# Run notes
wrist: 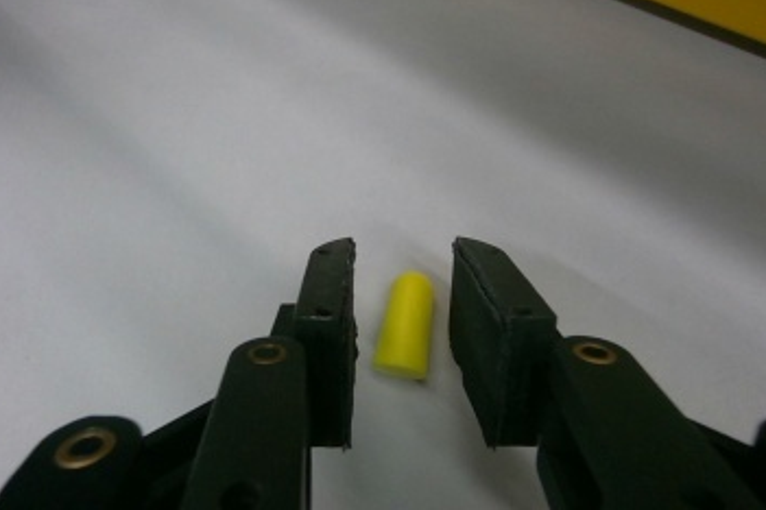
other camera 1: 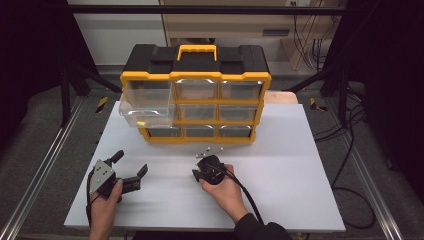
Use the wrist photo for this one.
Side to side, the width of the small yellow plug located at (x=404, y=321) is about 1.2 cm.
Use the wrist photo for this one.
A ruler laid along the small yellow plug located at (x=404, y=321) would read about 2.5 cm.
